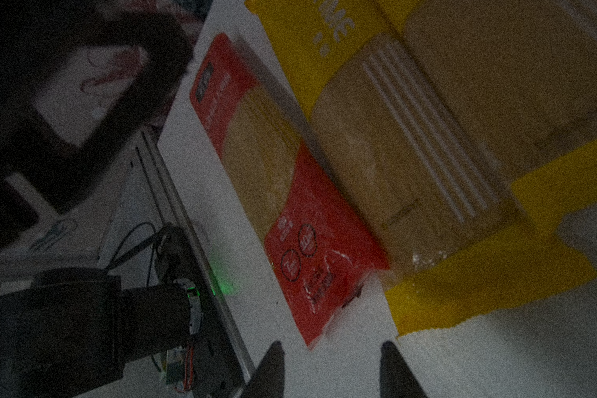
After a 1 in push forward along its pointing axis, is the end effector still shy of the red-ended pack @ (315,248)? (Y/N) Y
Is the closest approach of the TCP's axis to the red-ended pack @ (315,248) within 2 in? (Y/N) Y
